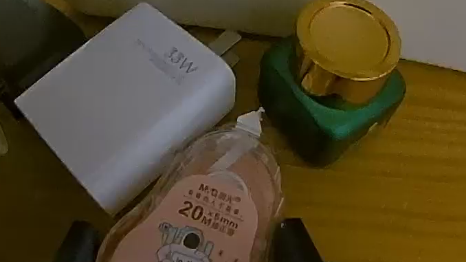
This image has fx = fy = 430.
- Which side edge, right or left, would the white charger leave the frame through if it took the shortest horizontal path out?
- left
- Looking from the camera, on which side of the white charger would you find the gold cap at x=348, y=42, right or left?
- right
